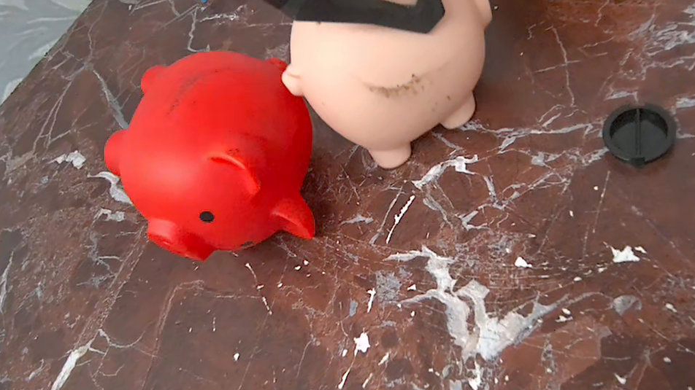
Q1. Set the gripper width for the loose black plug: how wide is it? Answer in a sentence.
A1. My estimate is 36 millimetres.

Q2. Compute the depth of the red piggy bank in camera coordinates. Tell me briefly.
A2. Approximately 260 millimetres.

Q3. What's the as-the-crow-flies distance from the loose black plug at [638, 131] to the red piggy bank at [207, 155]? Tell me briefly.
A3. About 231 millimetres, straight-line.

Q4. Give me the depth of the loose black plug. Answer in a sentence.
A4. It's about 266 millimetres away.

